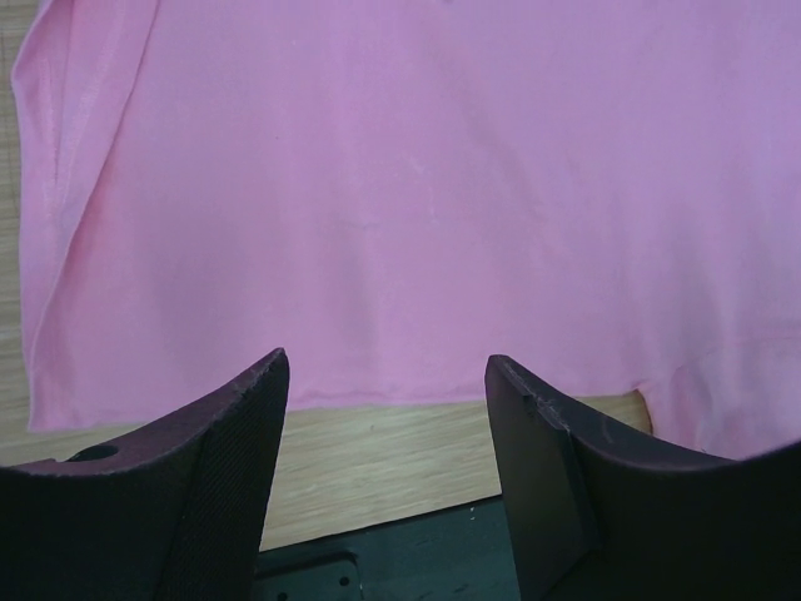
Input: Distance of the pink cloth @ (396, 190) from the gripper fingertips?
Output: 0.192 m, roughly.
